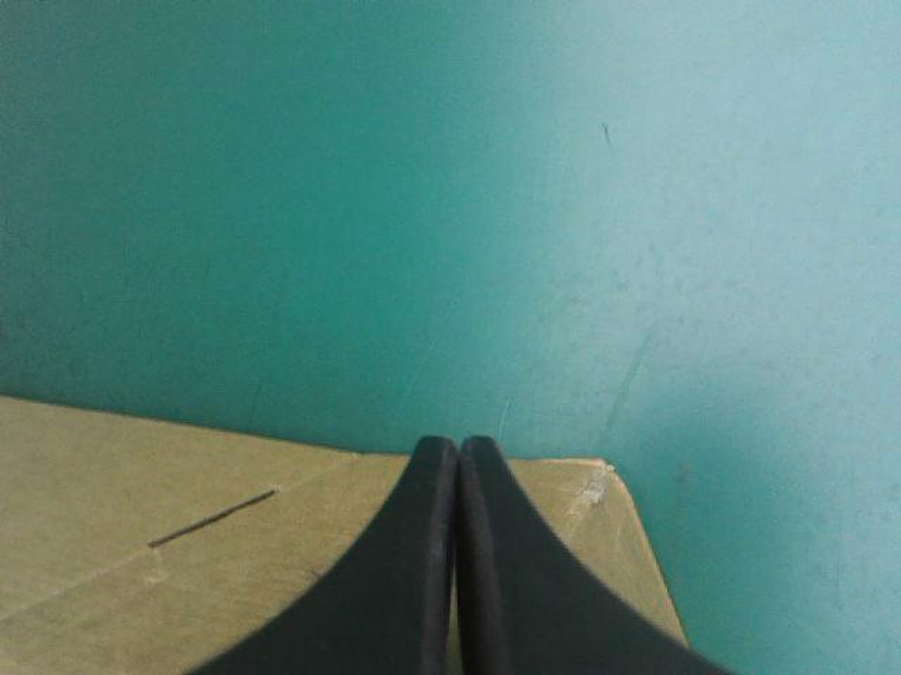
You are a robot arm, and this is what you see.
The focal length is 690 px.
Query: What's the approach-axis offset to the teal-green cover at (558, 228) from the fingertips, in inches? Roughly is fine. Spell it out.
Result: Seven inches
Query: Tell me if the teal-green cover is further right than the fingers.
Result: Yep
